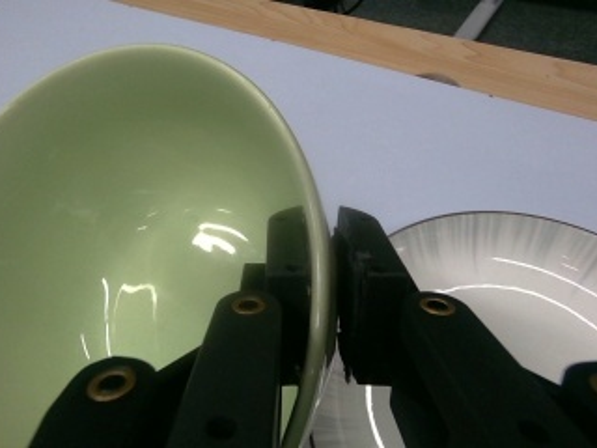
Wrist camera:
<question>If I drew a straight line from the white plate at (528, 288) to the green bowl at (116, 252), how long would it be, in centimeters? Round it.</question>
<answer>20 centimeters</answer>
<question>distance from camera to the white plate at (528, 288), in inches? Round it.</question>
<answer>8 inches</answer>
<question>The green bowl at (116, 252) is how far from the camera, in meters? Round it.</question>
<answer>0.18 meters</answer>
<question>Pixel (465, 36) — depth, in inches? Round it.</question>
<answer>53 inches</answer>
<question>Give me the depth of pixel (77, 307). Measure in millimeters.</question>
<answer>168 millimeters</answer>
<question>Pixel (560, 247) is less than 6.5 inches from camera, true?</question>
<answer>nope</answer>
